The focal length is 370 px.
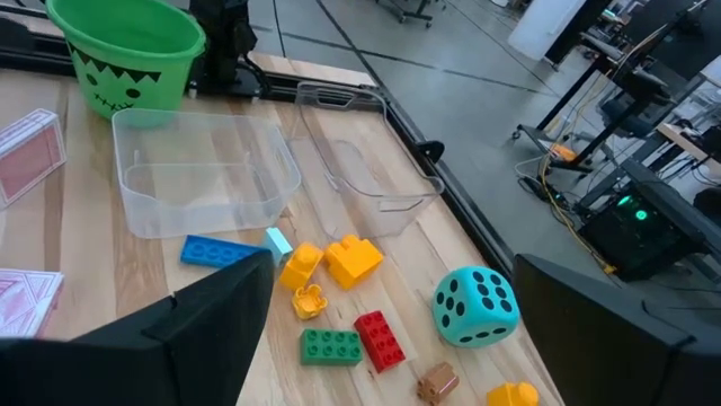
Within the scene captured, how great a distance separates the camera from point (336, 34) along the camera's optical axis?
389.6 centimetres

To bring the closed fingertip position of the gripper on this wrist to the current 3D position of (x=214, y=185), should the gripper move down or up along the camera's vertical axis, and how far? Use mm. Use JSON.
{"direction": "up", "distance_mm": 46}

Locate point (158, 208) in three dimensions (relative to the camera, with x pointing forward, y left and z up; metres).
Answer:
(0.383, 0.212, -0.003)

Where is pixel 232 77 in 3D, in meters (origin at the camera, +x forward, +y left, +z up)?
(0.649, 0.227, 0.227)

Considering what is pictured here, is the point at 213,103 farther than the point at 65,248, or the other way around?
the point at 213,103

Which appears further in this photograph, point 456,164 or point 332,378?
point 456,164

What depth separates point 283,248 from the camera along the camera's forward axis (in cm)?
44.5

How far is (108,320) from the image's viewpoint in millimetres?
344

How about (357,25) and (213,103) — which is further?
(357,25)

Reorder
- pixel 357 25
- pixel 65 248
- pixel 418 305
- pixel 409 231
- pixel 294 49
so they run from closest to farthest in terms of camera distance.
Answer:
pixel 65 248
pixel 418 305
pixel 409 231
pixel 294 49
pixel 357 25

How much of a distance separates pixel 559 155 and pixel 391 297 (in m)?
3.56

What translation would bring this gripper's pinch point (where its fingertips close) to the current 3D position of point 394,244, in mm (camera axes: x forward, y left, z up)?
(469, -44, -43)

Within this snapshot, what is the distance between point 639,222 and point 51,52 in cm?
327.1

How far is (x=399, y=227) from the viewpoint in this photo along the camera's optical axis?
574 mm

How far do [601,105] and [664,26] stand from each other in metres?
0.97

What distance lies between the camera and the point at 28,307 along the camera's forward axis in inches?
12.20

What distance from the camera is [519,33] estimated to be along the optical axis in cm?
574.2

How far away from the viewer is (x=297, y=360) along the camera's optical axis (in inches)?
15.46

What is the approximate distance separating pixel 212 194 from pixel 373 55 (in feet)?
12.11

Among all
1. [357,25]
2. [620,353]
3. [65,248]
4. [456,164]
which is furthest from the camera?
[357,25]

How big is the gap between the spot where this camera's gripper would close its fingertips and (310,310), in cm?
33.2

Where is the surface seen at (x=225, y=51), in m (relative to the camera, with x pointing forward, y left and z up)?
(0.602, 0.222, 0.254)

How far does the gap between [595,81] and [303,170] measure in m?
3.83

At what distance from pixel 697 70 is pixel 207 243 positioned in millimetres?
3554

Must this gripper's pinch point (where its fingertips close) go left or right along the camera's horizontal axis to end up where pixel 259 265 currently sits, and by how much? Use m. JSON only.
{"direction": "left", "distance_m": 0.036}

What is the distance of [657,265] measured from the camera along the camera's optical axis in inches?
102.38

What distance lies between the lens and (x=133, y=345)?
2.18 inches
